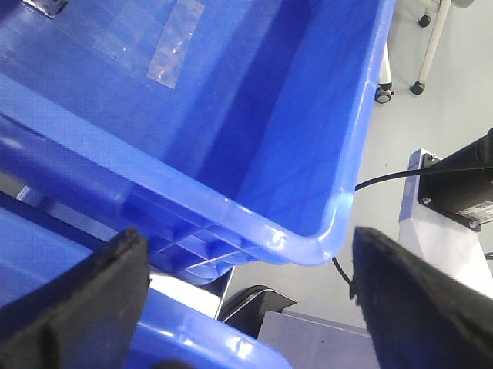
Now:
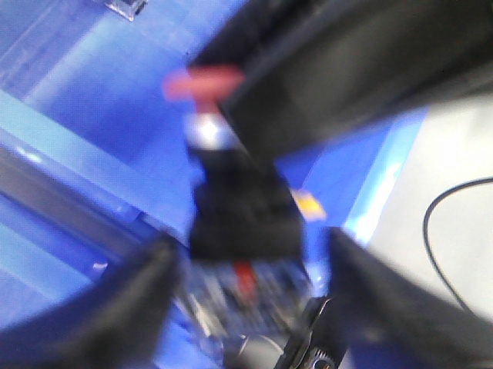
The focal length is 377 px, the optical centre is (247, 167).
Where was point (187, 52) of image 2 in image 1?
[115, 56]
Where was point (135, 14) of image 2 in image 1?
[57, 13]
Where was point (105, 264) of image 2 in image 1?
hidden
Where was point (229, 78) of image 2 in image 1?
moved
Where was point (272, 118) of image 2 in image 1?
moved
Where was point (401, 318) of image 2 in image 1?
on the gripper
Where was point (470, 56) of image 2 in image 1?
out of view
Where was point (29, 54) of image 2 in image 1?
out of view
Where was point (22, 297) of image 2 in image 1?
out of view
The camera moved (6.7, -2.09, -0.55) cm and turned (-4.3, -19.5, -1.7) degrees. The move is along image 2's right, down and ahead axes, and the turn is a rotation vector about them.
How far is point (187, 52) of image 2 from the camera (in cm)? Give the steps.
Same point in image 1: (115, 56)
Lens distortion: small
Corrected for the turn = (115, 56) rotated by (4.3, 19.5, 1.7) degrees = (250, 30)
Parallax in x = 250 − 187 = 63 px
Pixels from centre = 250 − 247 = 3 px
Depth = (focal length × move right − pixels from centre × move ahead) ÷ parallax = (377 × 6.7 − 3 × (-0.55)) ÷ 63 = (2525.9 − (-1.65)) ÷ 63 = 2527.55 ÷ 63 = 40.1 cm
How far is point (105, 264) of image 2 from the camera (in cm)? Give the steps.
Same point in image 1: hidden, so can't triangulate
Estimated depth ≈ 19.6 cm
